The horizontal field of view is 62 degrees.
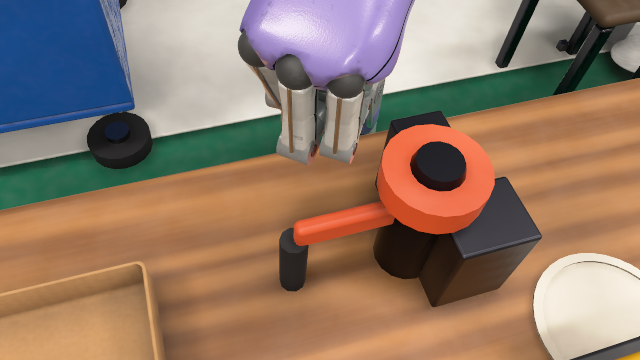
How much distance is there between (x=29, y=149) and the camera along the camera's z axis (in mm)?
1558

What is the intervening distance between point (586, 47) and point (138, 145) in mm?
1296

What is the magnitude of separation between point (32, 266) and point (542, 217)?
577mm

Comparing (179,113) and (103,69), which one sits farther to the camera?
(179,113)

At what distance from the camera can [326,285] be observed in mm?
568

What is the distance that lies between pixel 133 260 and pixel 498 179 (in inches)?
15.28

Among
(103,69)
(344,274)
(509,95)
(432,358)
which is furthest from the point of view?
(509,95)

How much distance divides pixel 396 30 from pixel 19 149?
1.630 m

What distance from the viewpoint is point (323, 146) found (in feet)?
0.807

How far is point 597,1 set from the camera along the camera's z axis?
4.592 ft

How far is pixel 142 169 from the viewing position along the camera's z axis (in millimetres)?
1564

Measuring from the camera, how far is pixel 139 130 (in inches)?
62.29

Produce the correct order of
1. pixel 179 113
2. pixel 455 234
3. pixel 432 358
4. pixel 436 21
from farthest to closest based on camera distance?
1. pixel 436 21
2. pixel 179 113
3. pixel 432 358
4. pixel 455 234

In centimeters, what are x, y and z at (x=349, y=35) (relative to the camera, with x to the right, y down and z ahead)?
(1.1, -5.5, 20.1)

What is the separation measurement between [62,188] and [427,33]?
1.343 m

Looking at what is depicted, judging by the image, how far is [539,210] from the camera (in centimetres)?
63.9

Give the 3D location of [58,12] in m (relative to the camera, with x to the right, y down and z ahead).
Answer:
(-0.549, -0.352, 1.113)

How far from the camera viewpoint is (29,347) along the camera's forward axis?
0.510m

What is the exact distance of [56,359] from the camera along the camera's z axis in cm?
50.5

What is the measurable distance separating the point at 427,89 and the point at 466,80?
0.153 meters

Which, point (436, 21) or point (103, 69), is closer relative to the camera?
point (103, 69)

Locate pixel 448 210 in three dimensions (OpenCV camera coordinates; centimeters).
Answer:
(10.7, 2.5, 44.1)

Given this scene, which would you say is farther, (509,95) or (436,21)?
(436,21)
